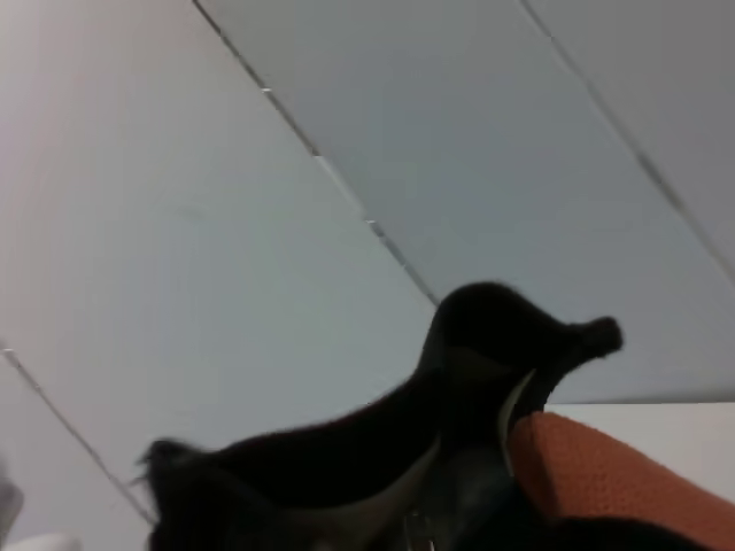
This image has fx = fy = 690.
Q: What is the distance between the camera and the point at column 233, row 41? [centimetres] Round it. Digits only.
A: 88
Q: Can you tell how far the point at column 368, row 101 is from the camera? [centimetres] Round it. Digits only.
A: 75
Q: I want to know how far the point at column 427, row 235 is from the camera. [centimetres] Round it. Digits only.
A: 83
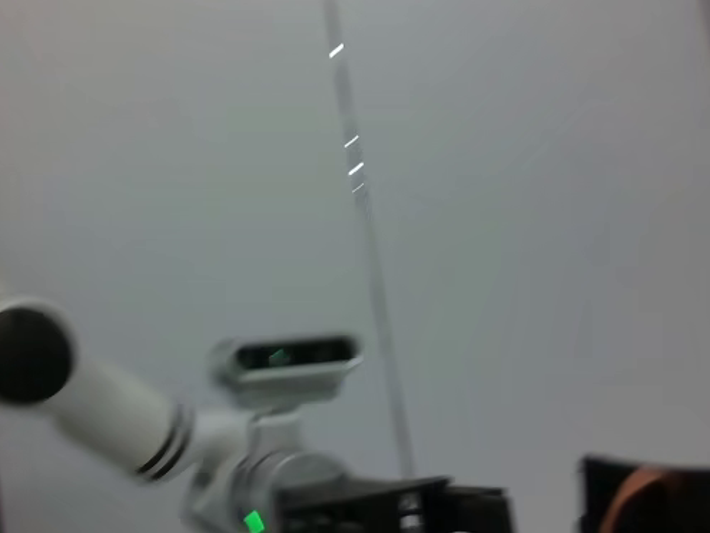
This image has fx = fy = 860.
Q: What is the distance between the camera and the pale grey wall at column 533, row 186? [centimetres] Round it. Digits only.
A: 92
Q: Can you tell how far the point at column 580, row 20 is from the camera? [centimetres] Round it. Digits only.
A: 95
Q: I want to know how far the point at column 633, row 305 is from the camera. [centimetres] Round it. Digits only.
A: 92
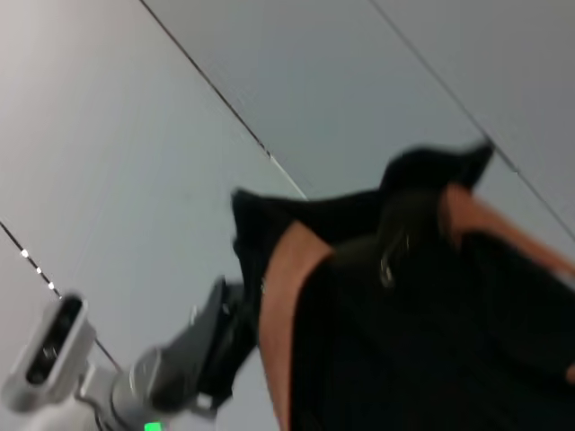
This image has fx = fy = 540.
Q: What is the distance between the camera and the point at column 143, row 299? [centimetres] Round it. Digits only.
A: 85
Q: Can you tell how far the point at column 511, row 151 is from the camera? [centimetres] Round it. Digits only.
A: 60
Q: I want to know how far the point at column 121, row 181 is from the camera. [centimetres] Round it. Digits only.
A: 89
